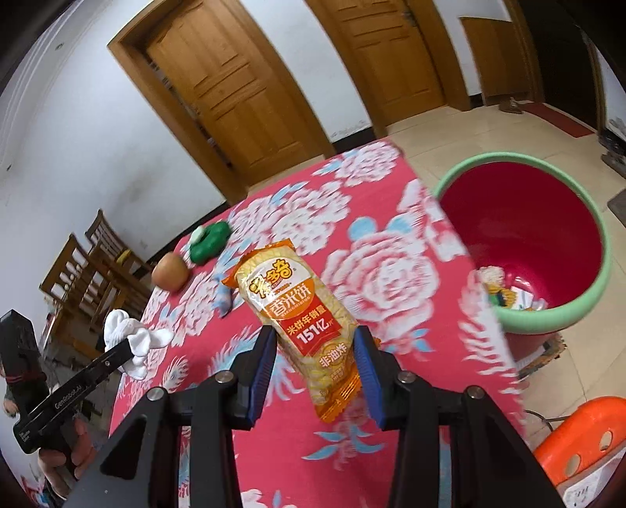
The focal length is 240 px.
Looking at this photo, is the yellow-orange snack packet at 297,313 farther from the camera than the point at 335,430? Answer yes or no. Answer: no
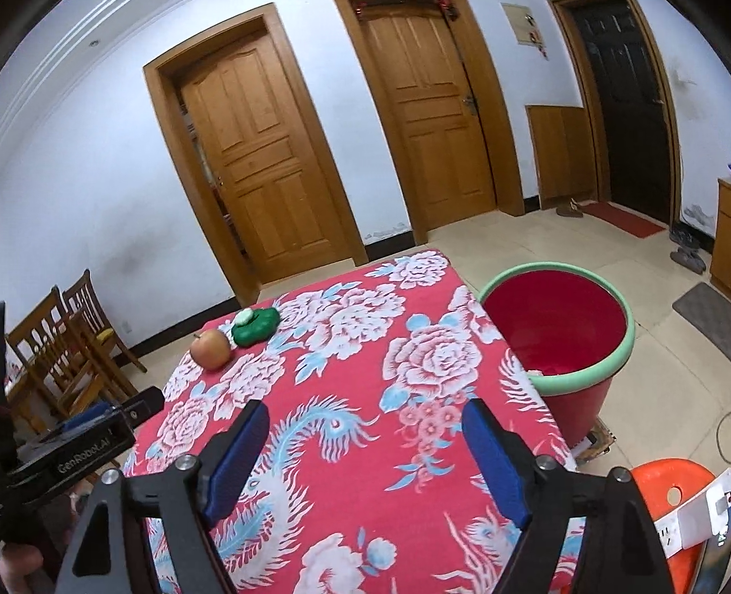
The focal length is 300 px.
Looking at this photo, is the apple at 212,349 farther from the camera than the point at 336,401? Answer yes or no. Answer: yes
